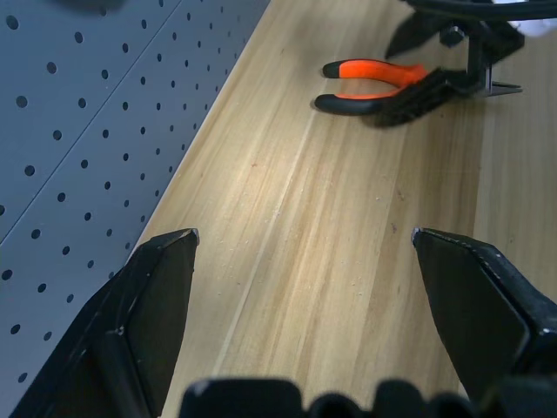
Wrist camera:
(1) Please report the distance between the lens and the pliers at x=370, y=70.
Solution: 31 cm
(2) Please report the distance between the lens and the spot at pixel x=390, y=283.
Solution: 22 cm
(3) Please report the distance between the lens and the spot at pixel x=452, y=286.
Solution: 8 cm
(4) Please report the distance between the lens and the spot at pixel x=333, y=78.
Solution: 32 cm
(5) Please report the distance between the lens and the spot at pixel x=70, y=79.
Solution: 18 cm
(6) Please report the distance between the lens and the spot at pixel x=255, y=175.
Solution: 28 cm
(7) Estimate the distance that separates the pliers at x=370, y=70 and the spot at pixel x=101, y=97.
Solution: 22 cm
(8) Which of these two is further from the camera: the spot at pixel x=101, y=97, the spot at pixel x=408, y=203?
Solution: the spot at pixel x=408, y=203
